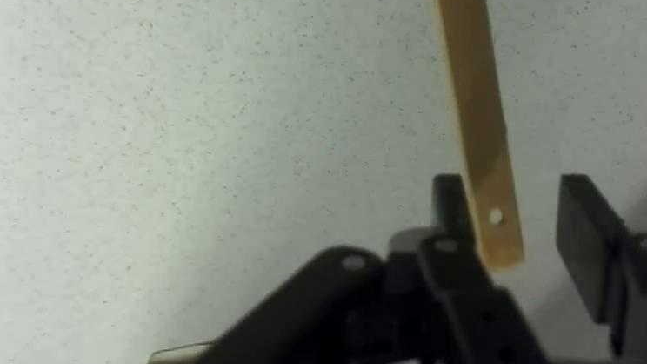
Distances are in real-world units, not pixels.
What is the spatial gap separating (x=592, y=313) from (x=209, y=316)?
43.0 cm

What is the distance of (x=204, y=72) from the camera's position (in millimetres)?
379

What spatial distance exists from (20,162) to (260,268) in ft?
0.60

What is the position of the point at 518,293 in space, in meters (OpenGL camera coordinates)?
(0.177, -0.100, -0.570)

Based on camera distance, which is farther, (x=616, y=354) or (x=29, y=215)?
(x=29, y=215)

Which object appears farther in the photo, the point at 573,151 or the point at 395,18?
the point at 573,151

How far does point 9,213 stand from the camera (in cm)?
43.1

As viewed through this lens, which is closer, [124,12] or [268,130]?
[124,12]

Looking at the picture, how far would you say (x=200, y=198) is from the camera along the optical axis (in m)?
0.45

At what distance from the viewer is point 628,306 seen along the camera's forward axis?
0.12m

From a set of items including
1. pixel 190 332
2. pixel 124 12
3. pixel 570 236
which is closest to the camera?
pixel 570 236

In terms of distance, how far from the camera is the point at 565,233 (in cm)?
16.1

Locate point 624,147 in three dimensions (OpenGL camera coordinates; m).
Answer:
(0.228, 0.026, -0.462)

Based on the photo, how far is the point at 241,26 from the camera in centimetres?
36.1

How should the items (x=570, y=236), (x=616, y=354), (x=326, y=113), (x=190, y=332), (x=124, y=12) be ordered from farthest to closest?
(x=190, y=332), (x=326, y=113), (x=124, y=12), (x=570, y=236), (x=616, y=354)

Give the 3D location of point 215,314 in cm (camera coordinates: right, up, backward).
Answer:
(-8.5, -10.6, -53.5)

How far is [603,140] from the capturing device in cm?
45.5

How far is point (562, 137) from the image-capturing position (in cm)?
44.8

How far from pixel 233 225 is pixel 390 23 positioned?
188mm

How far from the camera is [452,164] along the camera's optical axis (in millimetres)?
456

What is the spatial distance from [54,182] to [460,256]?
0.35 metres

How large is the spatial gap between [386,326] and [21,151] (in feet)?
1.11

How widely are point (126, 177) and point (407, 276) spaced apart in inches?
13.05
